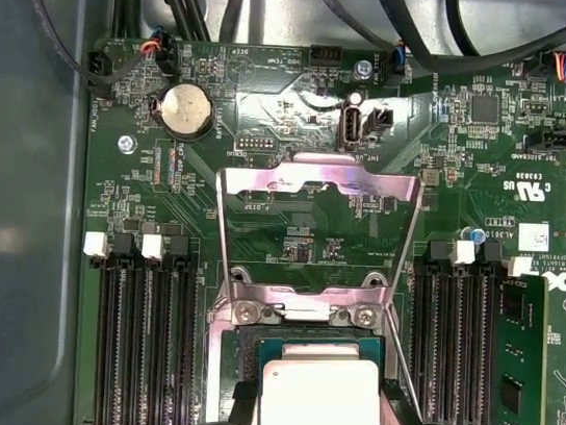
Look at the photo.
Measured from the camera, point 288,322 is 0.161 m away.
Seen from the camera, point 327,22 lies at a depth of 0.186 m.
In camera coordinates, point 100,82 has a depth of 0.154 m.
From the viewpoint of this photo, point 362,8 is 0.186 m away.
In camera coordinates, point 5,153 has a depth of 0.123 m.
